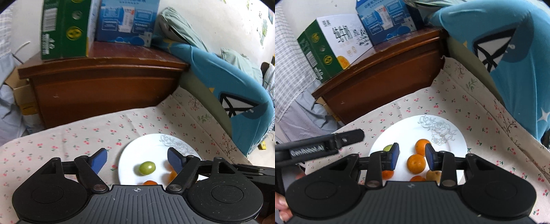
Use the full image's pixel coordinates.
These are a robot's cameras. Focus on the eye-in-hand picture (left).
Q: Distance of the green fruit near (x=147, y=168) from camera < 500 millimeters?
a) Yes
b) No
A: a) Yes
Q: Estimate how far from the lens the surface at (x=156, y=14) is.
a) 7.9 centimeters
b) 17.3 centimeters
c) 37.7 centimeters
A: c) 37.7 centimeters
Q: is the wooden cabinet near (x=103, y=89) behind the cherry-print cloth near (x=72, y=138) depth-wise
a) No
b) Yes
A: b) Yes
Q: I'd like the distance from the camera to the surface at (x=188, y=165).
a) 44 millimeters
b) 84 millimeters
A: b) 84 millimeters
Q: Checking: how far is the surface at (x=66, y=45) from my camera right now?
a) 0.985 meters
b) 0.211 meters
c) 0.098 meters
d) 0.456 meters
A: b) 0.211 meters
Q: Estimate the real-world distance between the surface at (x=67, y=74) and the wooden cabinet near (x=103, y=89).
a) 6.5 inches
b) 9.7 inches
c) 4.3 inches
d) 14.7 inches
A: c) 4.3 inches
